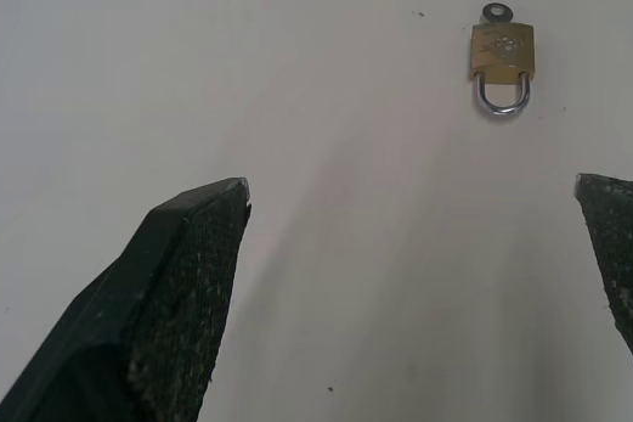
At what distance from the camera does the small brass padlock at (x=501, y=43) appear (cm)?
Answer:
approximately 17.8 centimeters
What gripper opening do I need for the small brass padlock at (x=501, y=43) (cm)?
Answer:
approximately 2.2 centimeters
